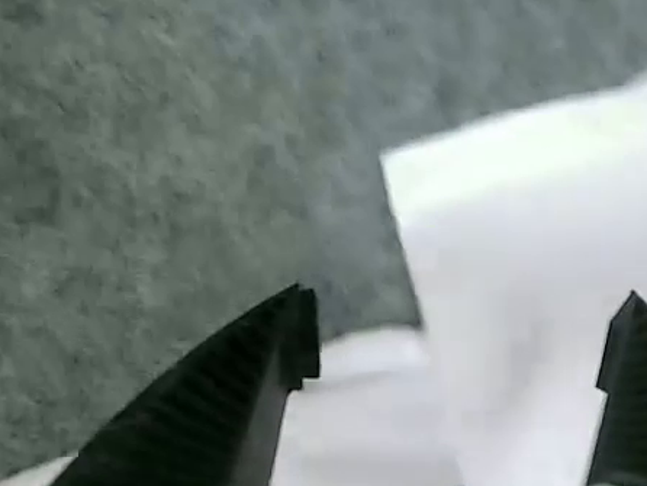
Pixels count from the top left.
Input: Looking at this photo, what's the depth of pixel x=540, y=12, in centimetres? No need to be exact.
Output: 14 cm.
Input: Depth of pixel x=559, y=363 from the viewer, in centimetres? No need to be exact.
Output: 18 cm.
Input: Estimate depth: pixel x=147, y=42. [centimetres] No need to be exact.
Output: 15 cm.
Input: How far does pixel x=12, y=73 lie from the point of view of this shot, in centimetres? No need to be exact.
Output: 16 cm.
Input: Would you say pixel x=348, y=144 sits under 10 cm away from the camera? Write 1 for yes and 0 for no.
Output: 0
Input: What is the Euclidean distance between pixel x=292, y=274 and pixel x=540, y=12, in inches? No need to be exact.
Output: 4 in.
